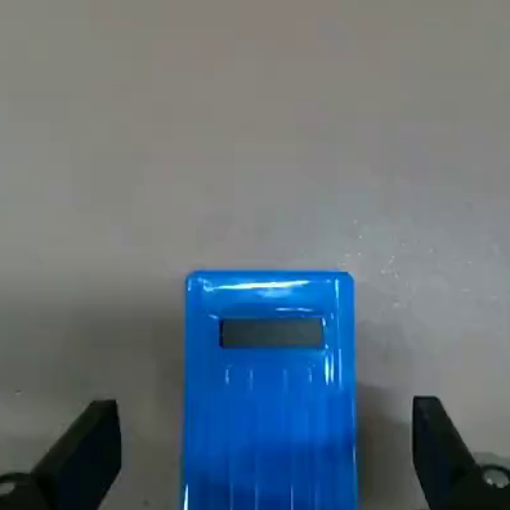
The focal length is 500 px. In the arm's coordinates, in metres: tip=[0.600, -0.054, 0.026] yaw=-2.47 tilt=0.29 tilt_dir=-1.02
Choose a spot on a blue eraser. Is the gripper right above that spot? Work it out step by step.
Blue eraser: at (271, 393)
Where the gripper would land: (270, 402)
Gap right in the picture ≈ 0.001 m
Gap up in the picture ≈ 0.006 m
Picture right, in the arm's axes = (cos(yaw), sin(yaw)) = (cos(-2.47), sin(-2.47)) = (-0.783, -0.622)
Picture up, in the arm's axes = (-sin(yaw), cos(yaw)) = (0.622, -0.783)
Move = gap right × picture right + gap up × picture up = 0.001 × (-0.783, -0.622) + 0.006 × (0.622, -0.783) = (0.003, -0.005) m
Goal = tip + move = (0.600, -0.054) + (0.003, -0.005) = (0.603, -0.059) m
Length of the move = √(0.003² + (-0.005)²) = 0.006 m
Lined up (within 0.02 m)? 0.006 < 0.02, so yes
